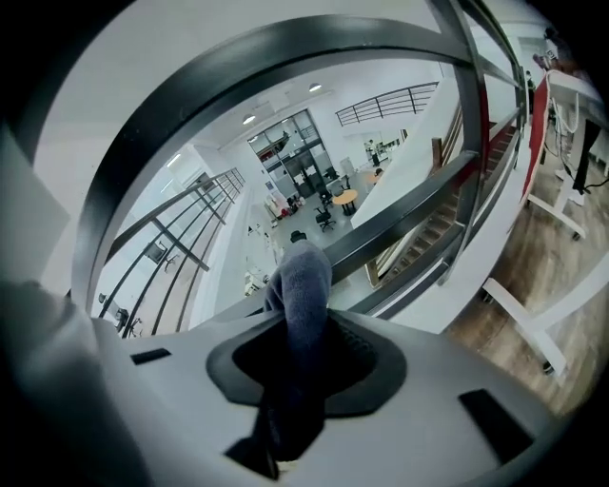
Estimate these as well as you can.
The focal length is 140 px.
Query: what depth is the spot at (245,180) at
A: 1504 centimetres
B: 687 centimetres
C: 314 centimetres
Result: B
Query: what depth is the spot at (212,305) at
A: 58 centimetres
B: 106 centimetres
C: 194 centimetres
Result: B
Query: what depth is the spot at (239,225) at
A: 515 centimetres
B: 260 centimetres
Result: B
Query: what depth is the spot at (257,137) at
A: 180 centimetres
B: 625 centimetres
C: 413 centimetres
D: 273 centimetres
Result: B
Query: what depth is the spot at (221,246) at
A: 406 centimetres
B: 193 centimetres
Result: B
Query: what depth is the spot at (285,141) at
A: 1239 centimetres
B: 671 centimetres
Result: B
